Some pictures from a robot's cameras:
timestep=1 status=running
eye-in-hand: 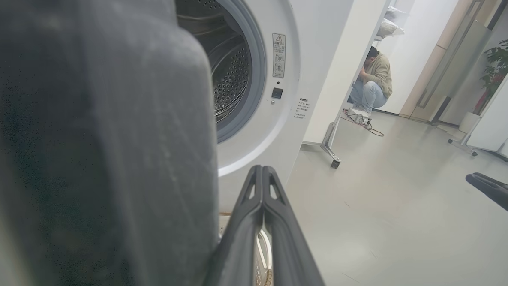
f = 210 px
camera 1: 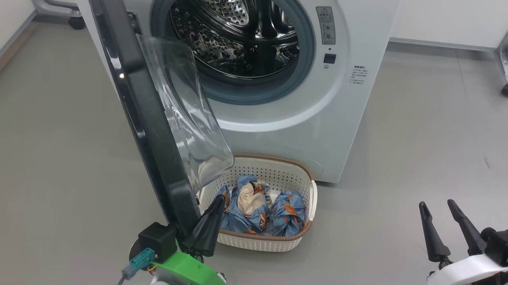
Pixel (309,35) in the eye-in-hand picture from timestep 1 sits 13.6 in from the camera.
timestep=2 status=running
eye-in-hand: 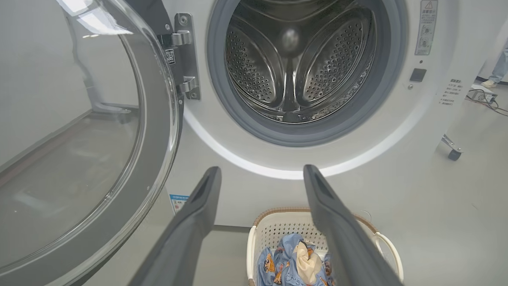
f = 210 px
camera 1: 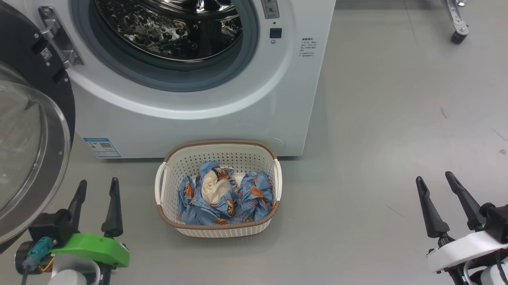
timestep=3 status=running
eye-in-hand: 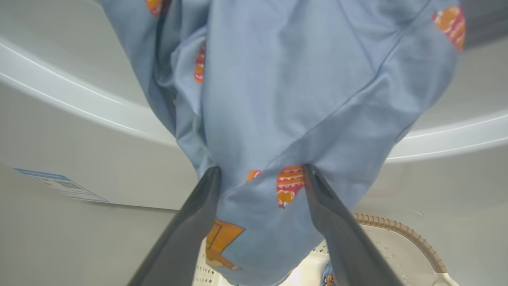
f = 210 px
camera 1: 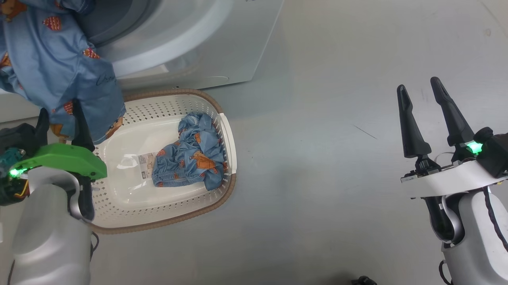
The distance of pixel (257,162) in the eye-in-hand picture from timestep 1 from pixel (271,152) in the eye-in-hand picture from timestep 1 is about 1.4 in.
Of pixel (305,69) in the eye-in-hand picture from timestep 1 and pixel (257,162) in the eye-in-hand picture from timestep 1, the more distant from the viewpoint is pixel (257,162) in the eye-in-hand picture from timestep 1.
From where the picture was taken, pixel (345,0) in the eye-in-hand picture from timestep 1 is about 12.9 in away.
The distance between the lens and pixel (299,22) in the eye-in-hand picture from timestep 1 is 13.2 in.
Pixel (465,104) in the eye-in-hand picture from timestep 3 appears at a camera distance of 5.7 in.
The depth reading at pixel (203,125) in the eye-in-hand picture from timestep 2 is 15.1 in.
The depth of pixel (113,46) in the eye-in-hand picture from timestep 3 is 4.9 in.
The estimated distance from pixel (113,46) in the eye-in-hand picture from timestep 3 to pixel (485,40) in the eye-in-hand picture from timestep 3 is 8.2 in.
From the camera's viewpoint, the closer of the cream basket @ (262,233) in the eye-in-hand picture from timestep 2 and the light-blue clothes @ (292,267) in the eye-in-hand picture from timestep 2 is the light-blue clothes.
